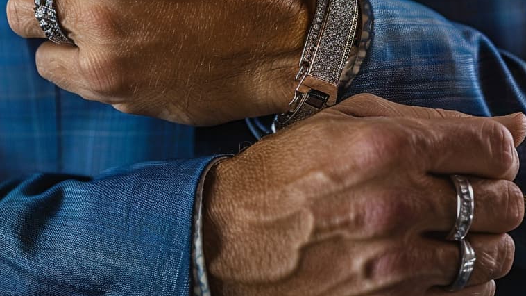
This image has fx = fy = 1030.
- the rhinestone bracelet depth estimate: 41.9 cm
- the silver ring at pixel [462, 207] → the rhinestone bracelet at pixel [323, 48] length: 8.6 cm
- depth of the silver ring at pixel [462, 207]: 38.4 cm
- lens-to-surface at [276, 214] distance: 38.0 cm
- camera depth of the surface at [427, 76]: 43.5 cm
